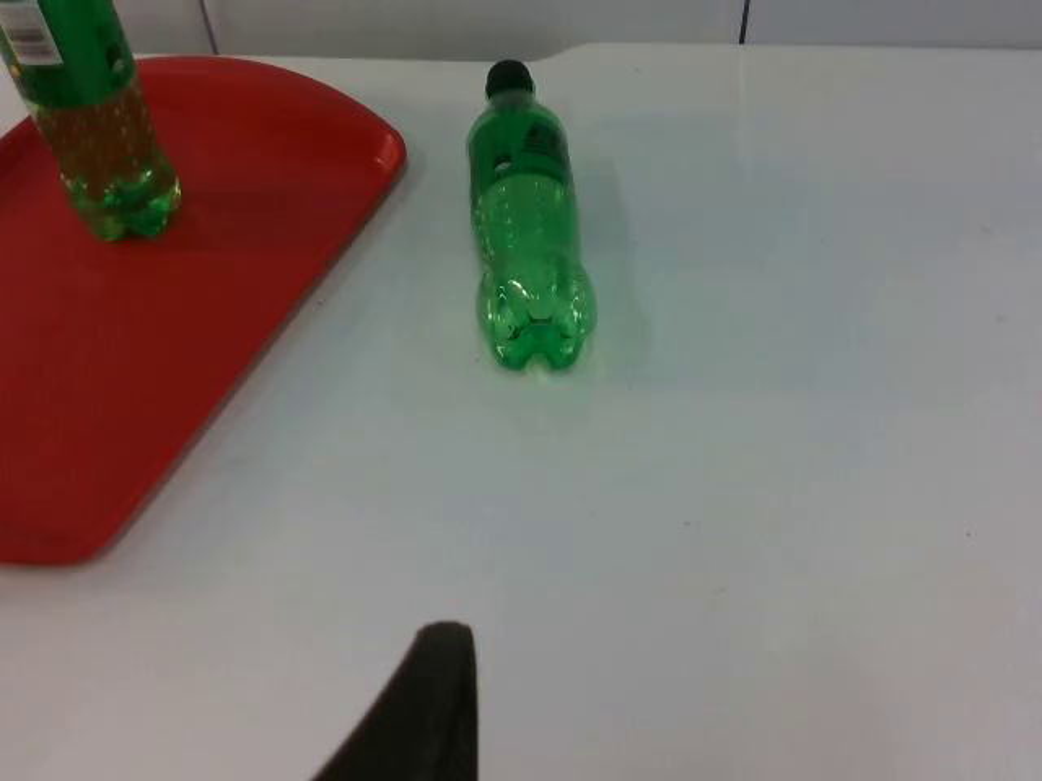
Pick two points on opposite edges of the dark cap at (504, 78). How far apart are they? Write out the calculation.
Actual size ≈ 2.6 cm
Edge pixels: (487, 81), (529, 74)
Size in pixels = sqrt((529 - 487)^2 + (81 - 74)^2) = 43 px
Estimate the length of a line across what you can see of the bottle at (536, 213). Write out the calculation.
Actual size ≈ 5.7 cm
Edge pixels: (472, 218), (577, 211)
Size in pixels = sqrt((577 - 472)^2 + (218 - 211)^2) = 105 px
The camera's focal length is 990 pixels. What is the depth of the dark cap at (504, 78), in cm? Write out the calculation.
Distance from the camera = focal length * actual size / size in pixels = 990 * 2.6 / 43 = 59.9 cm
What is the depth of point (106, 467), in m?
0.483
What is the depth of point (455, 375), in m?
0.514
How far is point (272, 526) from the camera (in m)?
0.458
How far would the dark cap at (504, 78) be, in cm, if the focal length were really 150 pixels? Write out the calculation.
Distance from the camera = focal length * actual size / size in pixels = 150 * 2.6 / 43 = 9.1 cm
